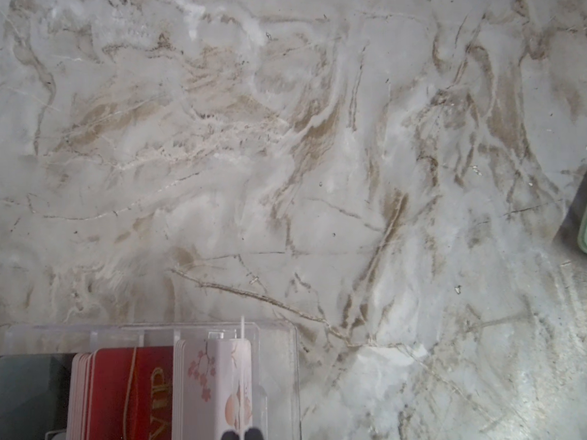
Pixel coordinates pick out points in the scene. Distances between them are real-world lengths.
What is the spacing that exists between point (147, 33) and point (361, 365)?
0.782ft

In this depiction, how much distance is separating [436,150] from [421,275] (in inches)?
2.68

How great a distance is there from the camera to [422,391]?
180 mm

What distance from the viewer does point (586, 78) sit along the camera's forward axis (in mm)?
233

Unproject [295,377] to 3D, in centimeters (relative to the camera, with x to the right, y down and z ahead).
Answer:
(0.0, 7.7, 17.6)

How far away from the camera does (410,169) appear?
8.42 inches

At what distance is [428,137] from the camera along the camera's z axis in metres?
0.220

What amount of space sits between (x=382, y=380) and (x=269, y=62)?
7.40 inches

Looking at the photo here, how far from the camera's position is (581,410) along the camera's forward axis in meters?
0.182

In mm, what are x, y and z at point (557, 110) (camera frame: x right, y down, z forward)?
(144, -55, 227)

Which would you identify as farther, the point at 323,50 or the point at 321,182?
the point at 323,50

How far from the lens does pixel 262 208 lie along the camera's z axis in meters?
0.204

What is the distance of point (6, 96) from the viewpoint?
220 millimetres

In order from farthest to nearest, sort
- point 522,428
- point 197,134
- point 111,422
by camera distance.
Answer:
point 197,134
point 522,428
point 111,422

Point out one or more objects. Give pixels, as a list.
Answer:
- clear plastic box (280,358)

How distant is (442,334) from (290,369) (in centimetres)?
7.9

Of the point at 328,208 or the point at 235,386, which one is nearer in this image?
the point at 235,386

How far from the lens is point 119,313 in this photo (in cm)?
18.3
